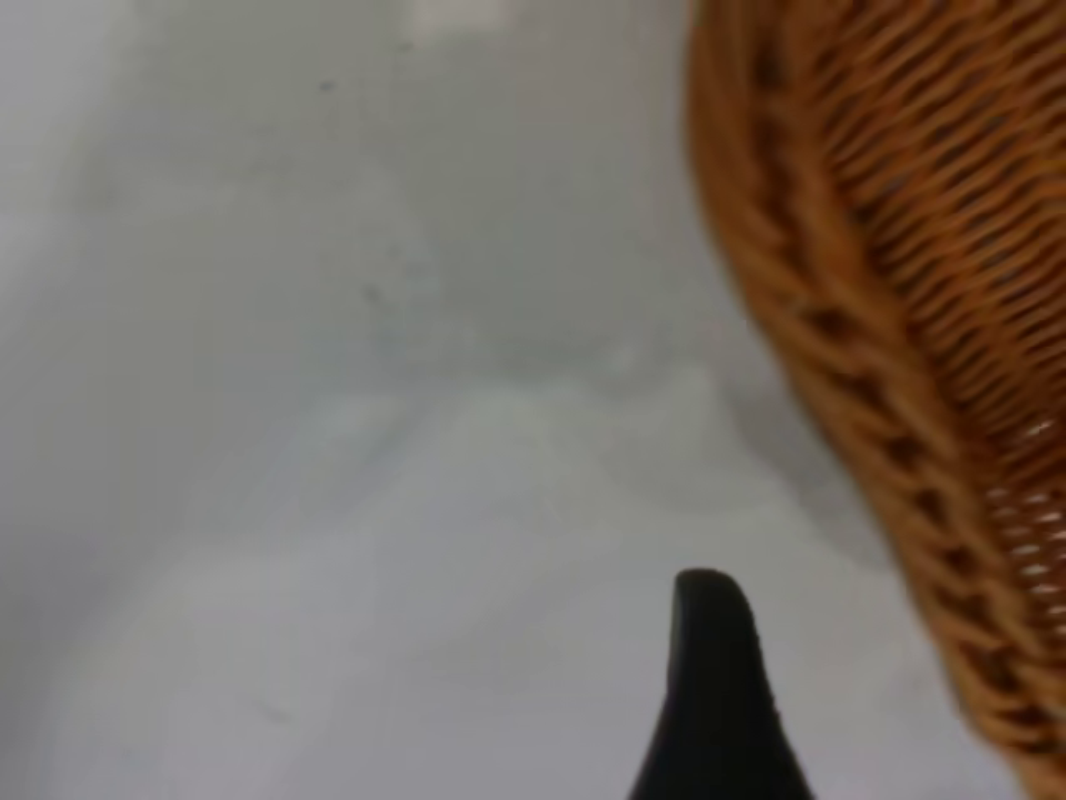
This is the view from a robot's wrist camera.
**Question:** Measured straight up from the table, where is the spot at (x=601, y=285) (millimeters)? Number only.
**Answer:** 0

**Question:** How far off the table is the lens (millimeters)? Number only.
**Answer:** 221

